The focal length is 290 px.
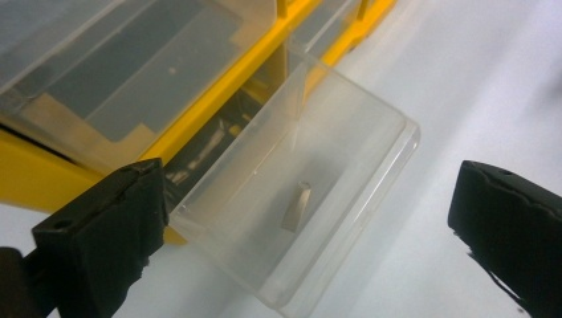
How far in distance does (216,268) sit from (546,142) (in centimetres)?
30.6

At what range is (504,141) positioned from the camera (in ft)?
0.837

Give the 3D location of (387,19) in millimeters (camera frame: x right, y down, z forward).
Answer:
(115, -148, 303)

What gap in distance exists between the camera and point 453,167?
9.73 inches

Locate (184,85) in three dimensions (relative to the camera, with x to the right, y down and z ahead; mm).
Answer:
(-42, -33, 127)

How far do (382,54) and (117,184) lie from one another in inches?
11.12

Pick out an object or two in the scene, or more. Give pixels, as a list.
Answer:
- clear plastic drawer [298,199]

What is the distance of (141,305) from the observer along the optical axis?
0.211m

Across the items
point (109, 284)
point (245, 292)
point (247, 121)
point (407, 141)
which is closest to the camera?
point (109, 284)

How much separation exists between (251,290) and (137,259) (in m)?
0.065

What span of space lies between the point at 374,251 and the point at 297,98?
13.2 centimetres

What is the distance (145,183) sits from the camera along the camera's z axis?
0.248 ft

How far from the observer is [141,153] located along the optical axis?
4.91 inches

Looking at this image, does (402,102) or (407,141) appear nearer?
(407,141)

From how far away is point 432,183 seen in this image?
24.2 cm

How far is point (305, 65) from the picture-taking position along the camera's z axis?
16.7 cm

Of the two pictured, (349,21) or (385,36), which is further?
(385,36)

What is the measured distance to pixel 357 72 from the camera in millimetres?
281
